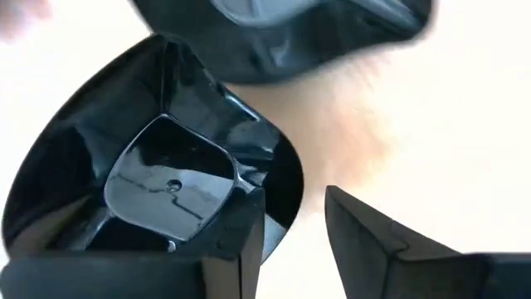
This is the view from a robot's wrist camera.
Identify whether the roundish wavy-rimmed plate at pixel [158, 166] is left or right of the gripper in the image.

left

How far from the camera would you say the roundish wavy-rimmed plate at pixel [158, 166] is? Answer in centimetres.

11.0

